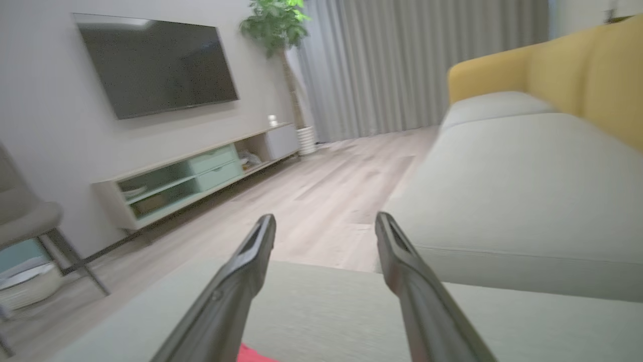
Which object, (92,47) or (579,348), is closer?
(579,348)

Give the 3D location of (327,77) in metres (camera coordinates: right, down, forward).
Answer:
(0.078, -1.797, 3.571)

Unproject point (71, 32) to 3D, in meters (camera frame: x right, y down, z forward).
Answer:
(-1.694, -1.141, 1.553)

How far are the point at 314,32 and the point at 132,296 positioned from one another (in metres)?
3.68

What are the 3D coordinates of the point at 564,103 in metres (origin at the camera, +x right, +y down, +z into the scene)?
(1.181, -0.473, 1.145)

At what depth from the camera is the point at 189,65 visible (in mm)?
2181

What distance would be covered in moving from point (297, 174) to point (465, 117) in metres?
1.57

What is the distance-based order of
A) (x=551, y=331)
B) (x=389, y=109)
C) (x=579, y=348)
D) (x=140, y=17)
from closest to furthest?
(x=579, y=348), (x=551, y=331), (x=140, y=17), (x=389, y=109)

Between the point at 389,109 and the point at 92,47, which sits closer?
the point at 92,47

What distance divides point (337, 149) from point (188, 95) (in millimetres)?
1798

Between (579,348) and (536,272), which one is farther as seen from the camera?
(536,272)

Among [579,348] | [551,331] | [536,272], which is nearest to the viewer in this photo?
[579,348]

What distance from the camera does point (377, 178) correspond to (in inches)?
72.41

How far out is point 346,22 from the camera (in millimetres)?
3159

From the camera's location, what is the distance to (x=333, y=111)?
3745 millimetres

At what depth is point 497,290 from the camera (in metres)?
0.30

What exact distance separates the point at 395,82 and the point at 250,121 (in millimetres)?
1915

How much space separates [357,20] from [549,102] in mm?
2605

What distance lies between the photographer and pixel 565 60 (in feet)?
3.74

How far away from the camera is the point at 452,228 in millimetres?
450

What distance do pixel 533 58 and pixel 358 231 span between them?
1941 mm

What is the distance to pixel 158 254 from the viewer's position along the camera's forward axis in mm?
1532

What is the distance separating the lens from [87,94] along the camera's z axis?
1.65m
